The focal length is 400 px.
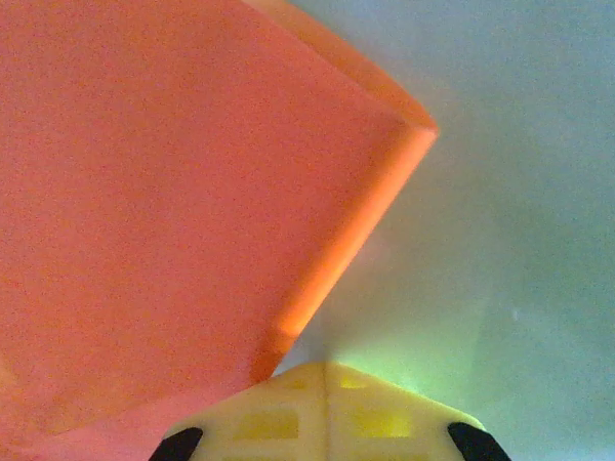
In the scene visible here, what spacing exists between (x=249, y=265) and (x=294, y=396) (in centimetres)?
2.7

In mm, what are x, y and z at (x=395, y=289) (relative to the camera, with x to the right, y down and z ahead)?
(17, 12, 78)

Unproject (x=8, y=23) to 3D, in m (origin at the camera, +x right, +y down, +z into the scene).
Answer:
(-0.054, -0.037, 0.072)

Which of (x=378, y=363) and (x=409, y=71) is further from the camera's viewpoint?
(x=378, y=363)

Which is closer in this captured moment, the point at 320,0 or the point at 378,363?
the point at 320,0

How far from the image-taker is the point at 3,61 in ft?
0.247

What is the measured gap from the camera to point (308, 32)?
0.062 m

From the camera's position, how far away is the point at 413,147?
0.064 m

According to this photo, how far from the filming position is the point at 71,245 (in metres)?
0.095

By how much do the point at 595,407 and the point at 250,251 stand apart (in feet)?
0.233

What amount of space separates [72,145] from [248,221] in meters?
0.040

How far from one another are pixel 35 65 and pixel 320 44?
0.177ft

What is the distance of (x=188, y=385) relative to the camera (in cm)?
10.7

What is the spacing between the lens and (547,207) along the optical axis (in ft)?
0.200

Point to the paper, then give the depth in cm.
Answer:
[140, 183], 8.0 cm

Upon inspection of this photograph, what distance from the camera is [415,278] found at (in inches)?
2.96

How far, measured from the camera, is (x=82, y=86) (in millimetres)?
74
